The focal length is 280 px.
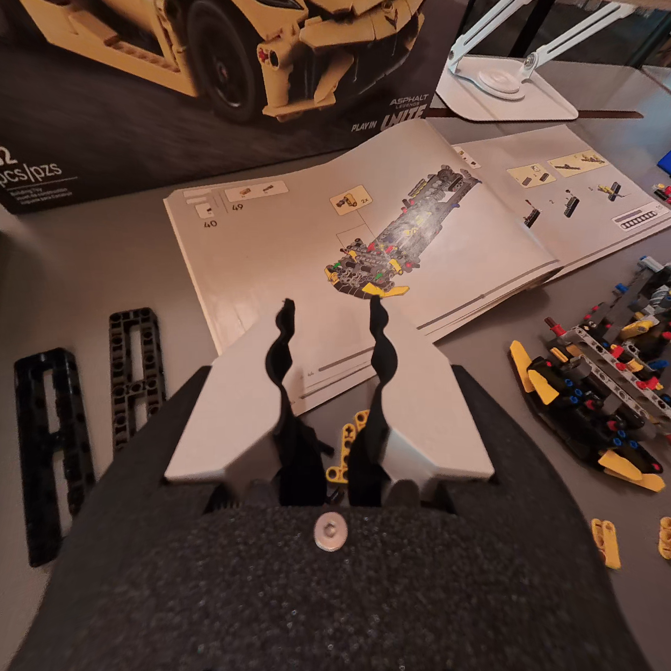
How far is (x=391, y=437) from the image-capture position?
71mm

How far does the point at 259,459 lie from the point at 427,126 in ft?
1.062

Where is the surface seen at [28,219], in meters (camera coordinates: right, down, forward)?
(-0.219, -0.083, 0.201)

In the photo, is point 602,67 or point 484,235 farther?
point 602,67

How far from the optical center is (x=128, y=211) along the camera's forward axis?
0.716ft

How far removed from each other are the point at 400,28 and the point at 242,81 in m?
0.138

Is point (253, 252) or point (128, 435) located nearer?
point (128, 435)

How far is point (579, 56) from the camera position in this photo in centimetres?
246.7

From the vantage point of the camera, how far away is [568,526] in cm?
5.4

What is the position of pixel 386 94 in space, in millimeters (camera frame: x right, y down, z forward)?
(48, -228, 266)

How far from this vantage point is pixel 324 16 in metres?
0.196

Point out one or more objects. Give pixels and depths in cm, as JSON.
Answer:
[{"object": "open instruction booklet", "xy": [290, 247], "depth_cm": 22.6}, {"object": "grey table", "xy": [109, 261], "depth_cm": 19.7}, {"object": "yellow beam", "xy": [349, 445], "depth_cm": 16.5}]

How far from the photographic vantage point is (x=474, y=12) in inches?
99.49

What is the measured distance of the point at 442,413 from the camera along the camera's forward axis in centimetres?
7.7

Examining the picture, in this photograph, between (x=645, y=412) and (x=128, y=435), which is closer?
(x=128, y=435)

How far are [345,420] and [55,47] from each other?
258 mm

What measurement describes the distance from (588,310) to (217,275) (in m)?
0.315

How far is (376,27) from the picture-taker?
8.55 inches
